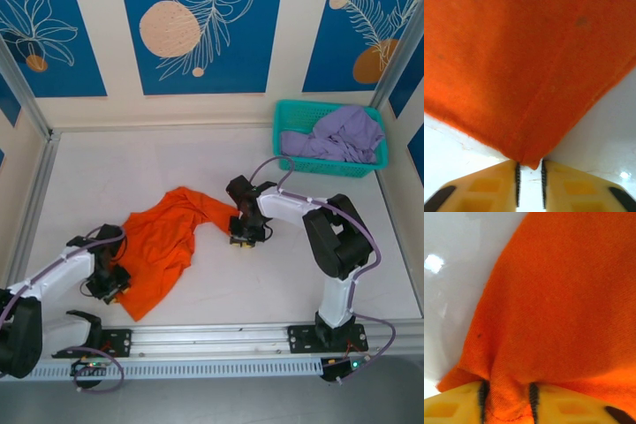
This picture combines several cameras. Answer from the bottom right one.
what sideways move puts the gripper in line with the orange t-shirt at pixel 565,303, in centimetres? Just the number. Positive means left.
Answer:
-2.1
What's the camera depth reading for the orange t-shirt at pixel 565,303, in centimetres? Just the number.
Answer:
6.9
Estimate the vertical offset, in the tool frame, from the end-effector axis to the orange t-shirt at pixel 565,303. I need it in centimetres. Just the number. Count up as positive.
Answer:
4.8
